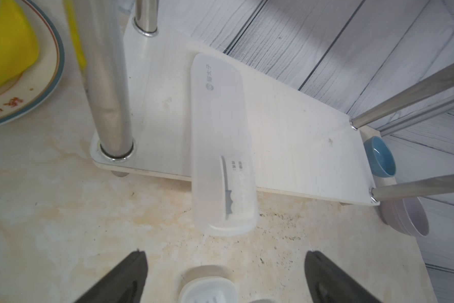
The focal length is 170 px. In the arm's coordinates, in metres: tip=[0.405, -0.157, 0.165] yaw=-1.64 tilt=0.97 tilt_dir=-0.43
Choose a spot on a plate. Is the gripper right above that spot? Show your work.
Plate: at (35, 81)
Going straight down, the gripper lands at: (167, 247)
Offset right in the picture ≈ -0.165 m
Offset up in the picture ≈ 0.158 m
Picture right, in the arm's axes = (cos(yaw), sin(yaw)) = (cos(-1.64), sin(-1.64)) = (-0.069, -0.998)
Picture up, in the arm's axes = (-sin(yaw), cos(yaw)) = (0.998, -0.069)
Move = offset right · picture right + offset up · picture up = -0.165 · (-0.069, -0.998) + 0.158 · (0.998, -0.069) = (0.169, 0.154) m
New position = tip + move = (0.405, -0.157) + (0.169, 0.154) = (0.574, -0.003) m
Distance to move = √(0.169² + 0.154²) = 0.229 m
Lined up (within 0.02 m)? 0.229 ≥ 0.02, so no
